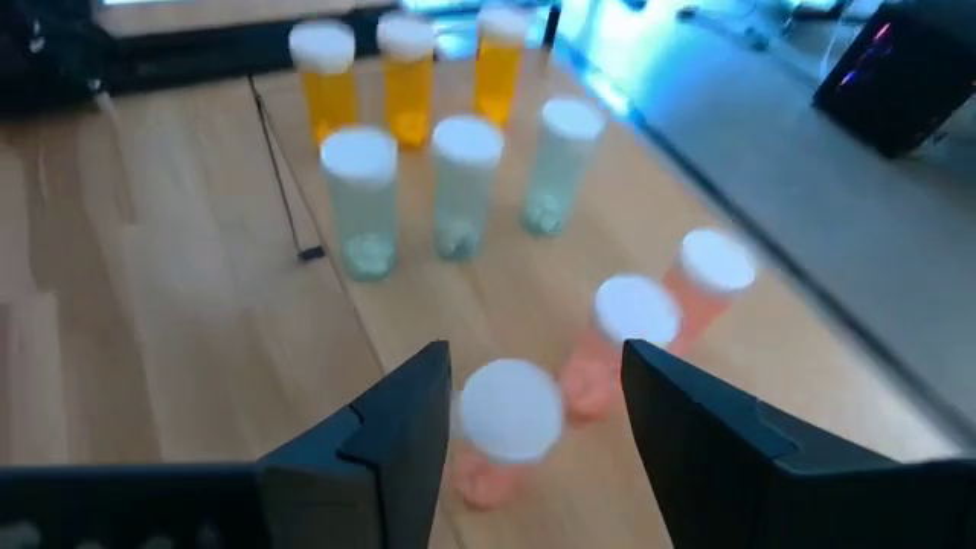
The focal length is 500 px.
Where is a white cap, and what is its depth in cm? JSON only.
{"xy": [510, 403], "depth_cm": 12.4}
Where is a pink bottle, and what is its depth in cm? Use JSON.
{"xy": [635, 307], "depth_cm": 14.8}
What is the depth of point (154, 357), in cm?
32.6
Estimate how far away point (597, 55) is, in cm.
242.0
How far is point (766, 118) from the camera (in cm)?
229.9
